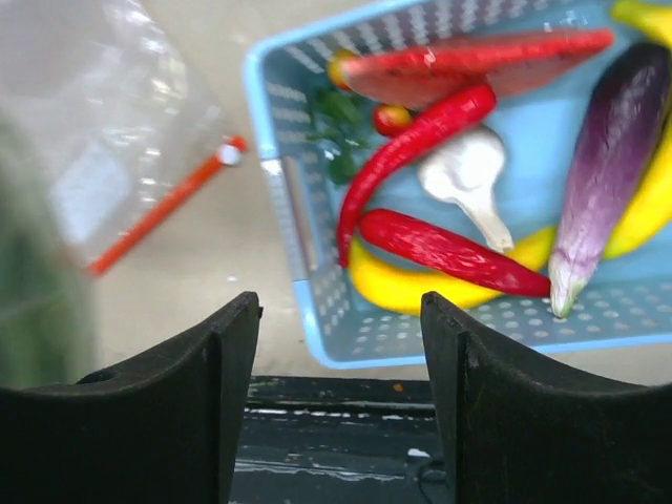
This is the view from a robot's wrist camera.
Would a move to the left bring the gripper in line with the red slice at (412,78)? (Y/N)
N
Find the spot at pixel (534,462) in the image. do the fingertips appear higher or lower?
The fingertips are higher in the image.
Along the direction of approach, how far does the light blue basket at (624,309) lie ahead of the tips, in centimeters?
Estimated 5.5 centimeters.
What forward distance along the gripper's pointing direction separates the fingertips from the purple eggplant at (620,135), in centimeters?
I'd say 12.7 centimeters.
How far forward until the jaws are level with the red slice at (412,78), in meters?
It's 0.156 meters.
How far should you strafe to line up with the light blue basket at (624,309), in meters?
My estimate is 0.180 meters to the right.
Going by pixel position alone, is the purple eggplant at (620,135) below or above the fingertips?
The purple eggplant at (620,135) appears above the fingertips in the camera image.
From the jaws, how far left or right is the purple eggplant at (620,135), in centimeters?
My estimate is 16.7 centimeters to the right.
